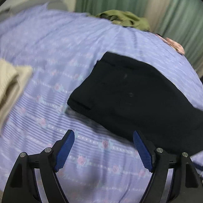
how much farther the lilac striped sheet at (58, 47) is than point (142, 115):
0.112 m
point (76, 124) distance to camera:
0.204 m
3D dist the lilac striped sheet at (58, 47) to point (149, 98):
0.398 m
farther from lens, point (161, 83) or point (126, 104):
point (161, 83)
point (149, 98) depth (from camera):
0.251 m
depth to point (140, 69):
0.285 m
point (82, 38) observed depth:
0.381 m
